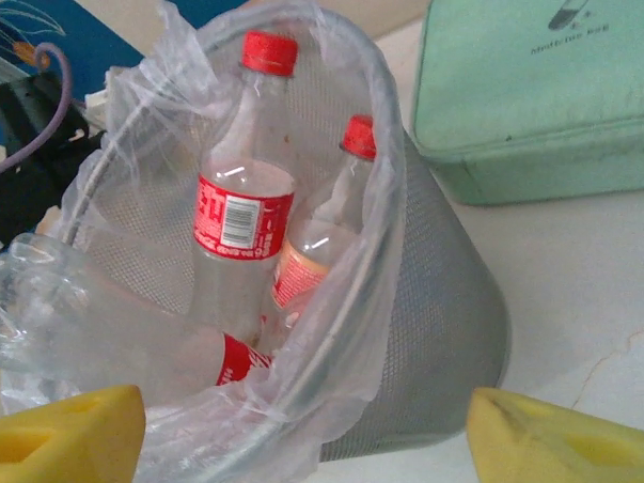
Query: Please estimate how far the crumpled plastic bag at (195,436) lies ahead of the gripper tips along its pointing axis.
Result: 30 mm
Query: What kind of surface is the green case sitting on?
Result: A plain whitish surface
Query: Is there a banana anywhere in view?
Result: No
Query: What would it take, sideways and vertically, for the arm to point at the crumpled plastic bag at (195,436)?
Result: 37 mm left, then 47 mm down
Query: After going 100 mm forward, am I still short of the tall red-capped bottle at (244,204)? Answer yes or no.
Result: Yes
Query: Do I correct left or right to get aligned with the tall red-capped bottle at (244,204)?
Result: Left
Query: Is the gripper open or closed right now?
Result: Open
